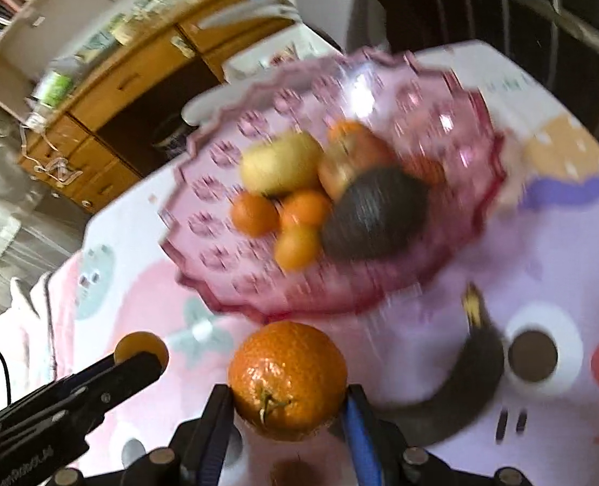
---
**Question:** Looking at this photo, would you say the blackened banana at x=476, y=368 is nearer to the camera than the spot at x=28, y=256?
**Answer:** yes

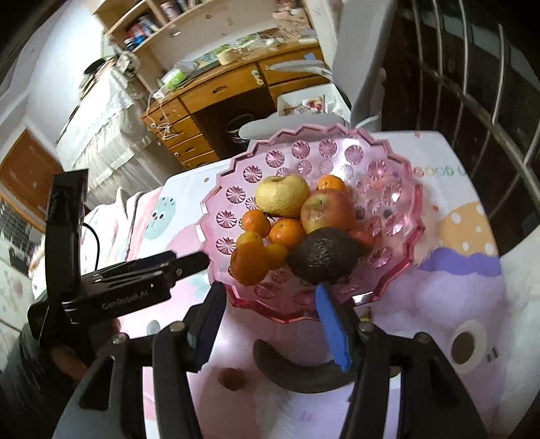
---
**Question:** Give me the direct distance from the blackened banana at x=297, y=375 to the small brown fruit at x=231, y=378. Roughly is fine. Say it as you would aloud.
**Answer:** seventy-nine millimetres

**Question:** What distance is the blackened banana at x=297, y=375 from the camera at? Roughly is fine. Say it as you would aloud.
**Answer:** one hundred seventy-four millimetres

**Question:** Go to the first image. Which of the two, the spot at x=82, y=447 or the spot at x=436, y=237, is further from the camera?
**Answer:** the spot at x=436, y=237

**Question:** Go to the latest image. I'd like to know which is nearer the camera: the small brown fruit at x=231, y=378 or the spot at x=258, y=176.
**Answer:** the small brown fruit at x=231, y=378

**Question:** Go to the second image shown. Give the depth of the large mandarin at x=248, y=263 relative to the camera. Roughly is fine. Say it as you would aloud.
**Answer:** one hundred ninety-nine millimetres

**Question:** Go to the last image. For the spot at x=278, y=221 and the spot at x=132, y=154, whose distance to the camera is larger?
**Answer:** the spot at x=132, y=154

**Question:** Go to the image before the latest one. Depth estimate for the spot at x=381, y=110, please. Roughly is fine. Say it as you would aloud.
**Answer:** two hundred ninety-five millimetres

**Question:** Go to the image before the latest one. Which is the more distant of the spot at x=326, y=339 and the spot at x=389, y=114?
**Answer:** the spot at x=389, y=114

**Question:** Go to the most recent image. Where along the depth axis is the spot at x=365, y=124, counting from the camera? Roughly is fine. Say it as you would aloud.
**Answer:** four hundred twenty-eight millimetres

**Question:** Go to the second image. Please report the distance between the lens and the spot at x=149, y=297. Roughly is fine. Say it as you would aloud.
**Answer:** one hundred thirteen millimetres

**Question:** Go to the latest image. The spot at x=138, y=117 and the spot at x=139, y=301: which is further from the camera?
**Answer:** the spot at x=138, y=117

